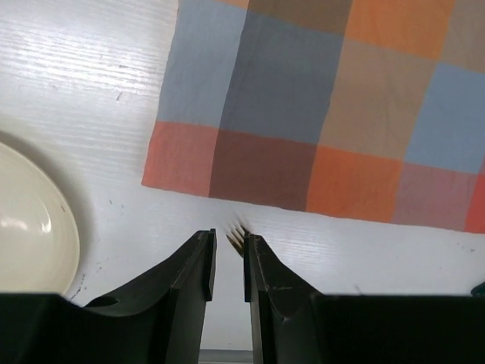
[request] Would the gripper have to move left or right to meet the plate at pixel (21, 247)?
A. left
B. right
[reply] A
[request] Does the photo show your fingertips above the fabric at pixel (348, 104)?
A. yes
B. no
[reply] B
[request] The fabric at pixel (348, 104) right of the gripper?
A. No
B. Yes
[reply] B
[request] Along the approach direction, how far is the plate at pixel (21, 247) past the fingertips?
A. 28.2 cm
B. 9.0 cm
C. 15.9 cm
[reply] B
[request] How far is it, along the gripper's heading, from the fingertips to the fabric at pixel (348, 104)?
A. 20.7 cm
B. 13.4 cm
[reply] A
